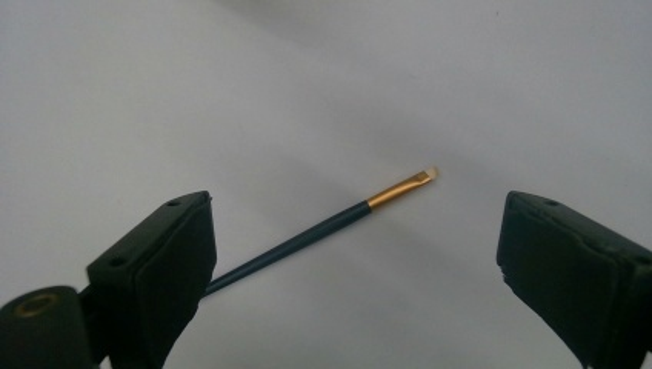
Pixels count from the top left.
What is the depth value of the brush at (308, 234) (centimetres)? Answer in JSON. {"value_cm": 17.2}
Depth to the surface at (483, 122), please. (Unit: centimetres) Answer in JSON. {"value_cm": 18.1}
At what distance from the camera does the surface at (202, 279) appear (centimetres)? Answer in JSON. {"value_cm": 8.7}
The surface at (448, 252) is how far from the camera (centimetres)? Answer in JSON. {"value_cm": 17.3}
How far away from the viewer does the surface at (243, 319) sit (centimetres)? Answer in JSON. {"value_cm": 17.0}
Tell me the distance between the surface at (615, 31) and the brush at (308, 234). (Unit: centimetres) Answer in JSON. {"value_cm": 20.6}
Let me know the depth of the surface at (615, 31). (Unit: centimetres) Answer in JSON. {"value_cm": 18.6}
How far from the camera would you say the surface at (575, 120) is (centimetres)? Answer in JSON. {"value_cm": 18.0}
